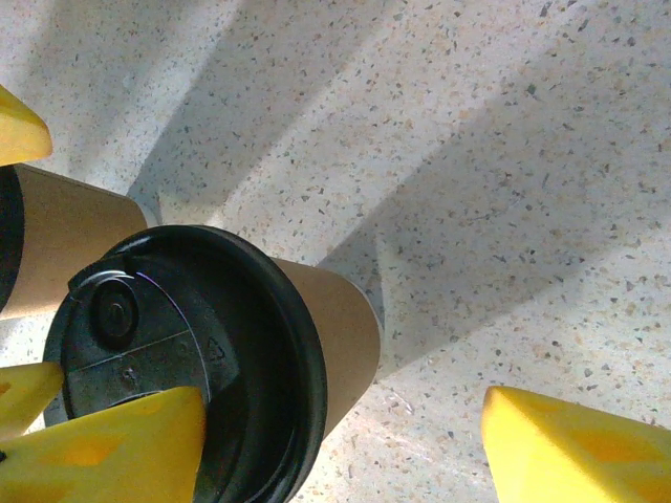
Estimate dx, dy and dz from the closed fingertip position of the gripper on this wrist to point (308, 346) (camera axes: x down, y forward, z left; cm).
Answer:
(-1.2, 0.7, 0.8)

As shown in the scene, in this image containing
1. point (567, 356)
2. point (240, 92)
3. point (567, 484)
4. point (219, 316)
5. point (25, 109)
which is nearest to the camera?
point (567, 484)

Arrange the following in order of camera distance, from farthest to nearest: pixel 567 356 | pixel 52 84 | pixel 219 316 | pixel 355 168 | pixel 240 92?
pixel 52 84 → pixel 240 92 → pixel 355 168 → pixel 567 356 → pixel 219 316

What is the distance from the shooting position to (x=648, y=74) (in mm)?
145

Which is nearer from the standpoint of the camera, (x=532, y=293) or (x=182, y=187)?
(x=532, y=293)

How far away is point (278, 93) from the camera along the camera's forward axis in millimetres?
218

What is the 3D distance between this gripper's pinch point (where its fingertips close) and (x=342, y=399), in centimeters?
4.1

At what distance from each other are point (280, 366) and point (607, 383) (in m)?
0.12

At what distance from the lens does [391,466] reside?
179 mm

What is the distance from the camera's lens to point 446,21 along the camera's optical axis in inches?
7.04

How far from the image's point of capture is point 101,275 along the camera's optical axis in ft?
0.35

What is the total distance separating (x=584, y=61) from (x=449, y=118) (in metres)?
0.05

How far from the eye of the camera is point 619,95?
0.15 m

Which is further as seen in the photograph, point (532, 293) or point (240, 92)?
point (240, 92)

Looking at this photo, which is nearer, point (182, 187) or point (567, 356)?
point (567, 356)

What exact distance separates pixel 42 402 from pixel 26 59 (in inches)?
14.14

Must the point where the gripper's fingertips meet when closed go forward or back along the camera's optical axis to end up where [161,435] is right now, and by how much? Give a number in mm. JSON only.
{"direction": "back", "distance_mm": 21}

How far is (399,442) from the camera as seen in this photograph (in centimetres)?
17.8

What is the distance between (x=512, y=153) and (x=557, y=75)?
0.03 metres

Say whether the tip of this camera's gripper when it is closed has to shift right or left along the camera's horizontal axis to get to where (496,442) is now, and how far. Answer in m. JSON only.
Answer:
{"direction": "right", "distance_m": 0.032}

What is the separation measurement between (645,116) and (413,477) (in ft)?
0.55

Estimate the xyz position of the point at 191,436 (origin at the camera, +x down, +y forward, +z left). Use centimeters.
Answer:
(3.8, 8.6, 3.1)

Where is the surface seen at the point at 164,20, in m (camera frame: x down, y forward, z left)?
(-0.152, 0.261, 0.111)

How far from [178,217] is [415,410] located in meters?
0.17

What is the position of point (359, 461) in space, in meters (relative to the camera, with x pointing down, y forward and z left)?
(0.094, 0.186, -0.010)

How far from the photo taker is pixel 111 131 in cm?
28.1

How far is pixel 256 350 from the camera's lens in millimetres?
96
